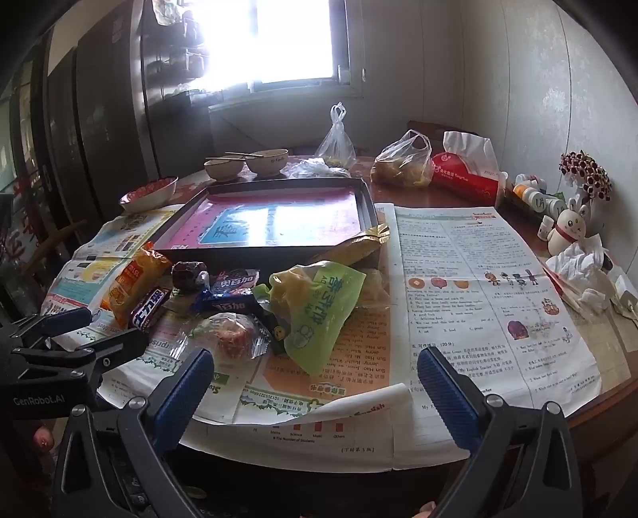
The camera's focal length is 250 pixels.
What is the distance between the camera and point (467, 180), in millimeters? Around 423 mm
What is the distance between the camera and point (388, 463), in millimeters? Around 121 mm
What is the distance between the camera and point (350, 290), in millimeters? Around 167 mm
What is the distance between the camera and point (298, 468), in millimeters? Around 124 mm
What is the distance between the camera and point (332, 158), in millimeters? Around 574 mm
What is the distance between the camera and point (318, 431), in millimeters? Around 140 mm
